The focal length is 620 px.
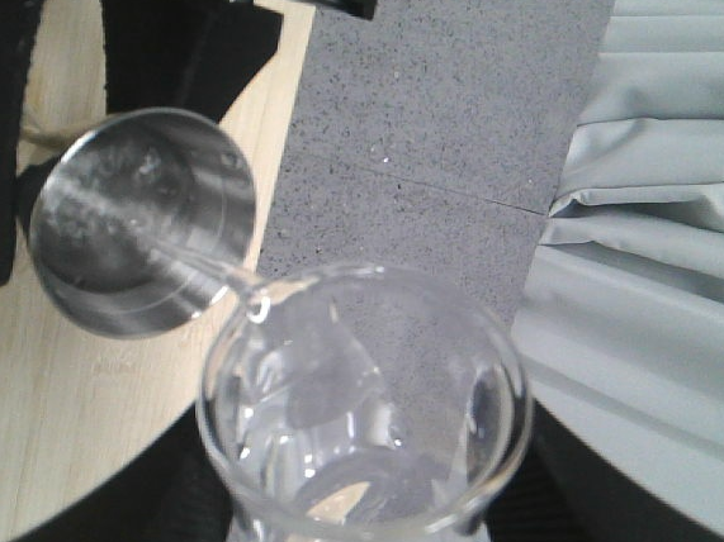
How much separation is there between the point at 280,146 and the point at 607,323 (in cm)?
35.4

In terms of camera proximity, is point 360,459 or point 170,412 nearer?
point 360,459

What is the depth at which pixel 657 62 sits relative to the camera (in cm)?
50.4

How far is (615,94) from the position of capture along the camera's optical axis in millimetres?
533

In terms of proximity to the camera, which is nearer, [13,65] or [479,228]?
[13,65]

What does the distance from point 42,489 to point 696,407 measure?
46.1 cm

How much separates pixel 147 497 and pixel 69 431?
232 millimetres

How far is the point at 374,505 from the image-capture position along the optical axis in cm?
9.7

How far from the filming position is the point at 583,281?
0.54 meters

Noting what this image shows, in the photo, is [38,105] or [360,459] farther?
[38,105]

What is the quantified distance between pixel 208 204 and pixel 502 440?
0.08m

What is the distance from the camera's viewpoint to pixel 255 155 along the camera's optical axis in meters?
0.30

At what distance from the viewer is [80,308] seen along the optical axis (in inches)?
4.74

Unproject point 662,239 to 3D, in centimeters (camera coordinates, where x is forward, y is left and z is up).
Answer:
(48.7, -23.6, 2.4)

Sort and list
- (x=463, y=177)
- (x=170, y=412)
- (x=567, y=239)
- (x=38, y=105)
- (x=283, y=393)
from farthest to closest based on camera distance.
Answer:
(x=567, y=239) > (x=463, y=177) > (x=170, y=412) > (x=38, y=105) > (x=283, y=393)

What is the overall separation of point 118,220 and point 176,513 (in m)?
0.07

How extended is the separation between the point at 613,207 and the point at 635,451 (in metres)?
0.21

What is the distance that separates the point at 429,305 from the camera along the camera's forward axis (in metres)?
0.11

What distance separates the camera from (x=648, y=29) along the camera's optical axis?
515mm

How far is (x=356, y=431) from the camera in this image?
102 mm

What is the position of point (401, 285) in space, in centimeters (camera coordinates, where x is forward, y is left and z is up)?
(10.6, -0.7, -0.2)

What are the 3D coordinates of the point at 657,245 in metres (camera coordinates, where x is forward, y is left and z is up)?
(0.488, -0.232, 0.021)

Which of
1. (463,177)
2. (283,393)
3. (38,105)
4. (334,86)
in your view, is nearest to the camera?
(283,393)
